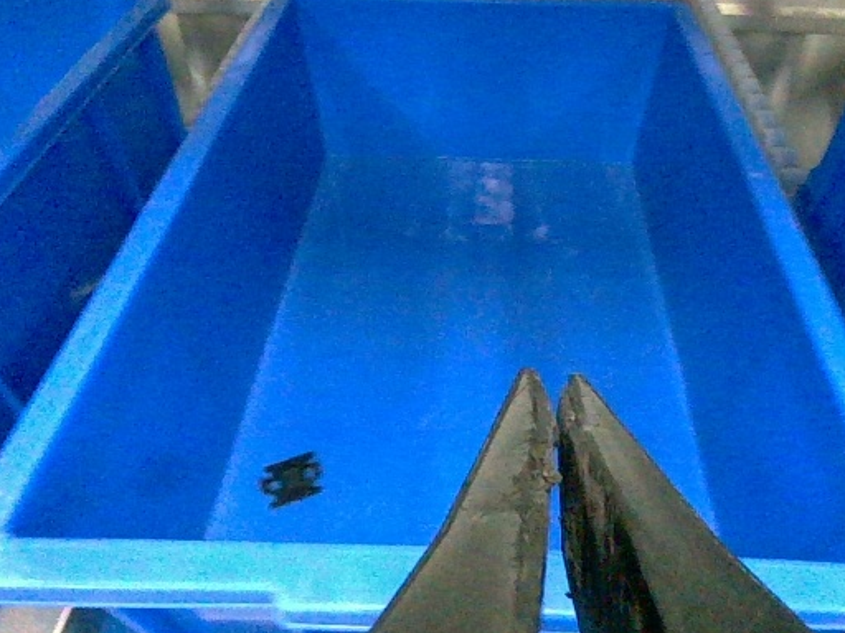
1. Work out how long the small black scrap is. Report lengths in m. Round it. Just the number.
0.04
2. How wide is the small black scrap, for grasping purposes? Report lengths in m. Round it. Just the number.
0.03
3. Give me the depth of the large blue crate. Report lengths in m. Round it. Just the number.
0.41
